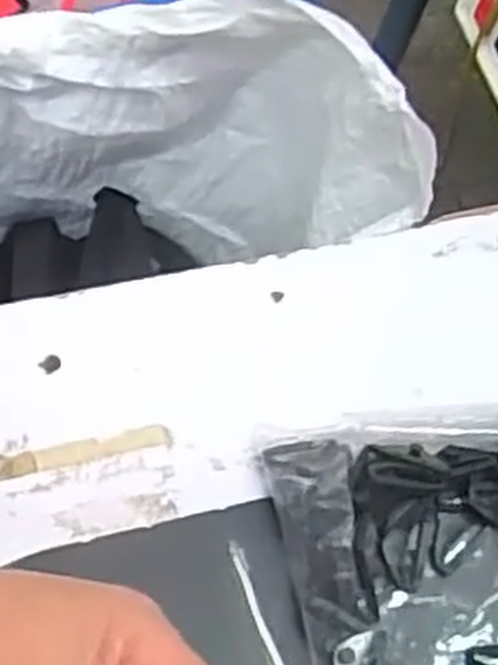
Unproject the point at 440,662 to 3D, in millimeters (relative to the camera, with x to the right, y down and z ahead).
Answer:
(71, 125, 382)

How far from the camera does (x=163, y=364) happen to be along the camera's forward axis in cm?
43.3

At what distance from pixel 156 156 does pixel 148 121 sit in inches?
2.88

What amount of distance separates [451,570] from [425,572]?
0.036 feet

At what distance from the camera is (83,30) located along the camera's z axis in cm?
58.6

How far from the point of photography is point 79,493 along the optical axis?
401 mm

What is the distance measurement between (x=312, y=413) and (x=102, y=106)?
1.009 ft

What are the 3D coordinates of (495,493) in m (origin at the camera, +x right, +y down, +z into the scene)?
(0.098, 0.065, 0.412)

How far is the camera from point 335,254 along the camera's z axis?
0.465 m

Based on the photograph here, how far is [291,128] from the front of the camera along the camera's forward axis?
0.653 m

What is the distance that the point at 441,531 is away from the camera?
406mm

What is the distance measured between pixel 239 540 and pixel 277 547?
0.015m

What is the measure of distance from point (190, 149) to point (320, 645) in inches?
16.67

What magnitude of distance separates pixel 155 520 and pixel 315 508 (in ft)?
0.212

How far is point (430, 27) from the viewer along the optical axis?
1495 millimetres

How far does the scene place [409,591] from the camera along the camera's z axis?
396 mm

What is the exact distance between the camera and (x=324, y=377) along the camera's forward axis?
43.5 cm

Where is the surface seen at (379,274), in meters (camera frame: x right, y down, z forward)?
(0.058, -0.026, 0.462)
